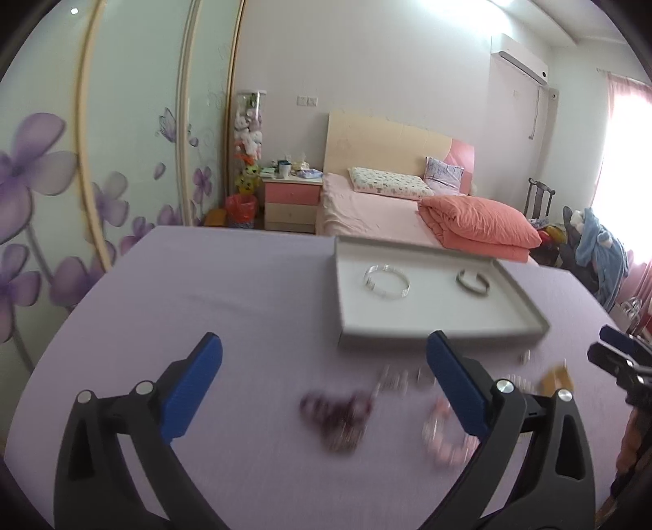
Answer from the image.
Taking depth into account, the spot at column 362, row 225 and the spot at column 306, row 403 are 1.16 metres apart.
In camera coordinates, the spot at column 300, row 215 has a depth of 1.99 metres.
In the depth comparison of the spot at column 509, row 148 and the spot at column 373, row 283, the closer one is the spot at column 373, row 283.
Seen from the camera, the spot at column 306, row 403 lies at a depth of 0.19 metres.
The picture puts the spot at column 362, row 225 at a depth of 1.28 metres.
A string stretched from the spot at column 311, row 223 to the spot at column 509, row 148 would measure 2.38 metres.
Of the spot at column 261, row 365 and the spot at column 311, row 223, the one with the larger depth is the spot at column 311, row 223.
